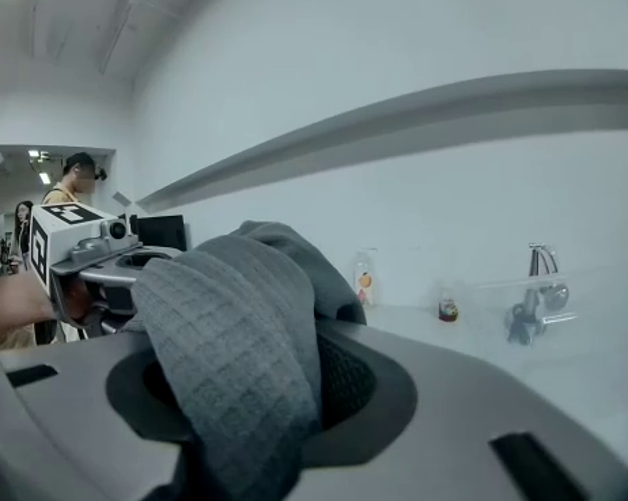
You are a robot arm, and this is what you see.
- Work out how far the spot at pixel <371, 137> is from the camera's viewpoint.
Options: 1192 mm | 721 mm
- 721 mm
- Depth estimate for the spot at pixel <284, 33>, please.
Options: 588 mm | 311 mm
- 588 mm
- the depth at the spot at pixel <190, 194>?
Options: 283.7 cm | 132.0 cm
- 132.0 cm
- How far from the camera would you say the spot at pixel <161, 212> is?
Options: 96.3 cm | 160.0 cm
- 160.0 cm
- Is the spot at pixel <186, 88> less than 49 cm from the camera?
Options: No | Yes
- No
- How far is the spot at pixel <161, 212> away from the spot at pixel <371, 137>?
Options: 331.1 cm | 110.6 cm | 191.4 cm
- 191.4 cm
